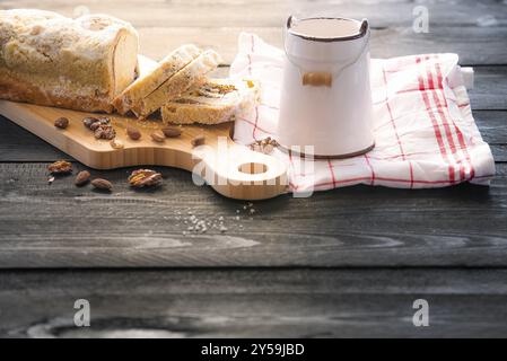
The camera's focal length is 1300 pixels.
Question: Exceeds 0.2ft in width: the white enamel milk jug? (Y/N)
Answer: Y

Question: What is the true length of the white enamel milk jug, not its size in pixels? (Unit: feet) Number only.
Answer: 0.5

